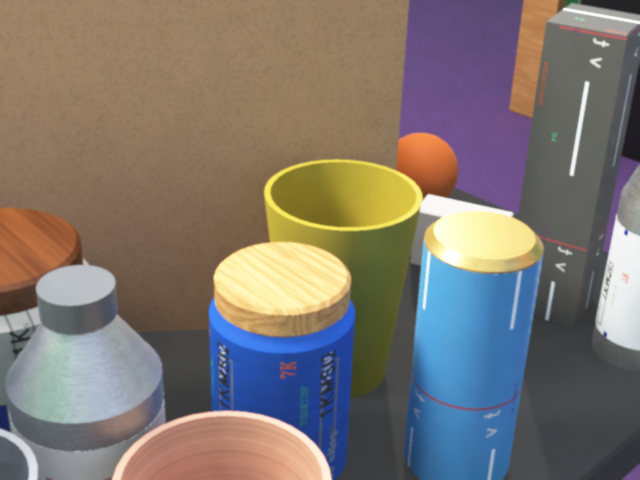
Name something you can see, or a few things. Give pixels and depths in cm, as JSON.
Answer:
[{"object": "can", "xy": [470, 345], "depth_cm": 44.7}, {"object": "box", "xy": [577, 150], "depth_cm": 57.5}]

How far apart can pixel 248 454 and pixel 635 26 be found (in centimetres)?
31.6

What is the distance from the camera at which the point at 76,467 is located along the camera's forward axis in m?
0.393

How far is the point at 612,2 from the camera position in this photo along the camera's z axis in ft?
9.839

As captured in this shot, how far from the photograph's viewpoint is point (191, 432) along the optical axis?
409mm

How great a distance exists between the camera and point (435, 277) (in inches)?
17.43

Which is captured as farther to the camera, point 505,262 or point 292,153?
point 292,153

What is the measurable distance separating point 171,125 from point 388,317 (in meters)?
0.157

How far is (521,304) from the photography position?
44.2 cm

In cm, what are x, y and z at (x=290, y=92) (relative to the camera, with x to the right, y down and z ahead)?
(-1.6, -8.0, 54.3)

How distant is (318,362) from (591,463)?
0.554 ft

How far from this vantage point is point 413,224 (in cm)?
51.5

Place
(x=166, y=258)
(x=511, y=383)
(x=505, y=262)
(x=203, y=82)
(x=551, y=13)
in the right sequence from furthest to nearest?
(x=551, y=13) → (x=166, y=258) → (x=203, y=82) → (x=511, y=383) → (x=505, y=262)

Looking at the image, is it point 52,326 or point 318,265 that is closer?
point 52,326

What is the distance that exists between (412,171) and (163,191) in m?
0.226

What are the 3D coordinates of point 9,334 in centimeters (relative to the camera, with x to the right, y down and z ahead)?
(-13.3, 4.0, 43.0)

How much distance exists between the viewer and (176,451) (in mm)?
408

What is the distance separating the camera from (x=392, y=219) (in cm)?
55.8
